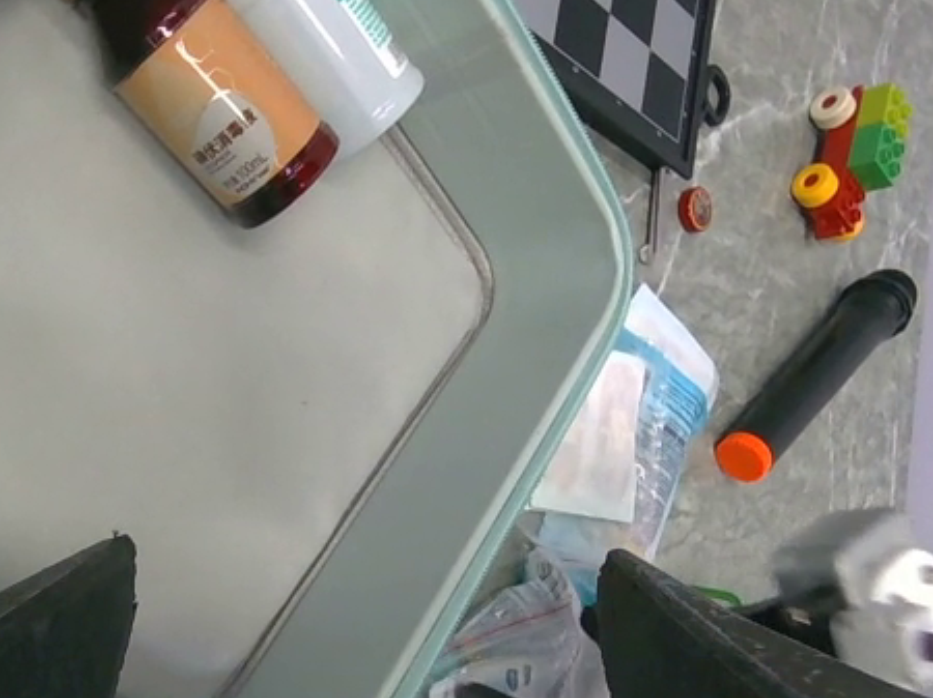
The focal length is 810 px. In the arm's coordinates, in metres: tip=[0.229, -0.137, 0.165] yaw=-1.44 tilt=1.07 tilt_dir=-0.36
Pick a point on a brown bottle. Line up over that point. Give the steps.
Brown bottle: pixel (183, 61)
Spot straight below the gripper: (82, 515)
Error right in the picture ~ 0.013 m
Error up in the picture ~ 0.135 m
Picture right, in the arm's axes = (cos(yaw), sin(yaw)) = (cos(-1.44), sin(-1.44)) = (0.130, -0.991)
Picture up, in the arm's axes = (-sin(yaw), cos(yaw)) = (0.991, 0.130)
Move = error right * picture right + error up * picture up = 0.013 * (0.130, -0.991) + 0.135 * (0.991, 0.130) = (0.135, 0.005) m
Target = tip + move = (0.229, -0.137) + (0.135, 0.005) = (0.364, -0.132) m
Length of the move = sqrt(0.135**2 + 0.005**2) = 0.135 m
Lined up before moving (within 0.02 m)? 0.135 >= 0.02, so no
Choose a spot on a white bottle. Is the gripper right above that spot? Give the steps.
White bottle: pixel (307, 9)
Spot straight below the gripper: (82, 515)
Error right in the picture ~ 0.053 m
Error up in the picture ~ 0.164 m
Picture right, in the arm's axes = (cos(yaw), sin(yaw)) = (cos(-1.44), sin(-1.44)) = (0.130, -0.991)
Picture up, in the arm's axes = (-sin(yaw), cos(yaw)) = (0.991, 0.130)
Move = error right * picture right + error up * picture up = 0.053 * (0.130, -0.991) + 0.164 * (0.991, 0.130) = (0.169, -0.031) m
Target = tip + move = (0.229, -0.137) + (0.169, -0.031) = (0.398, -0.168) m
Length of the move = sqrt(0.169**2 + (-0.031)**2) = 0.172 m
Lined up (within 0.02 m)? 0.172 >= 0.02, so no
